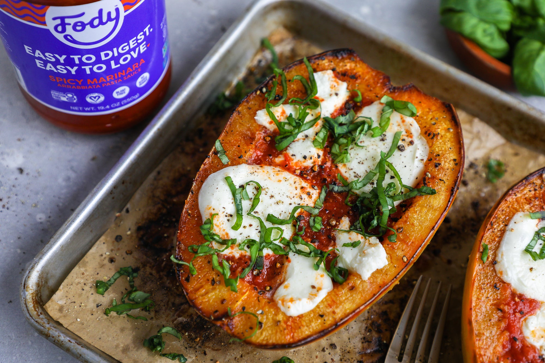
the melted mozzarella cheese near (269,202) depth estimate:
312 mm
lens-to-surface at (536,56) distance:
386 mm
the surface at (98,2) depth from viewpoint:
289 mm
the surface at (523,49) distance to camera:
394 mm
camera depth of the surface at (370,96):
346 mm
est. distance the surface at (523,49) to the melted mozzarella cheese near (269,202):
200 mm
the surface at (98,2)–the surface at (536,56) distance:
259 mm
